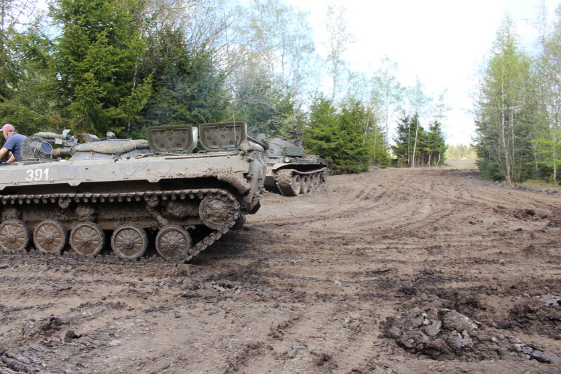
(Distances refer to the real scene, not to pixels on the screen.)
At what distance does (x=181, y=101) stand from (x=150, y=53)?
237 cm

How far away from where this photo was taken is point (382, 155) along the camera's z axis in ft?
121

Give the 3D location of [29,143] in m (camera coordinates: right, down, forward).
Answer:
(-4.80, -0.84, 7.37)

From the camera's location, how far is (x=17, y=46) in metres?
14.0

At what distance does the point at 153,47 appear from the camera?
52.1 feet

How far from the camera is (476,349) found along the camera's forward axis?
3146 mm

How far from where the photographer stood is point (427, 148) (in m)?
42.3

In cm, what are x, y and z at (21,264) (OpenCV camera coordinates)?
(-411, 123, 612)

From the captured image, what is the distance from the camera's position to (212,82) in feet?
54.0

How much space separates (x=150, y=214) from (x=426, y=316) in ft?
14.5

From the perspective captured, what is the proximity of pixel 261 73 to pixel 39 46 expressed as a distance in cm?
1651

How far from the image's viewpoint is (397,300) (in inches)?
174

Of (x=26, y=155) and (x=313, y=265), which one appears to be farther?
(x=26, y=155)

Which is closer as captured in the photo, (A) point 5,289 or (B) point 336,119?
(A) point 5,289

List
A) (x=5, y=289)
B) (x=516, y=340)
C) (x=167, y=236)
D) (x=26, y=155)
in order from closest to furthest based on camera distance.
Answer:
(x=516, y=340)
(x=5, y=289)
(x=167, y=236)
(x=26, y=155)

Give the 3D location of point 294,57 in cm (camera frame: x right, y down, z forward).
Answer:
(114, -1046, 3117)

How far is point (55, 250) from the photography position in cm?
647

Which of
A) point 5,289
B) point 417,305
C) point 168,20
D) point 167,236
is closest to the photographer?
point 417,305

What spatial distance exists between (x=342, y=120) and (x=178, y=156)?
73.2ft

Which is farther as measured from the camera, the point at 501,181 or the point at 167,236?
the point at 501,181

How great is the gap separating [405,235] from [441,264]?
2.31 meters

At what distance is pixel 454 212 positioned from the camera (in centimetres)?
1101

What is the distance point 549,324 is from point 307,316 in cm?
225
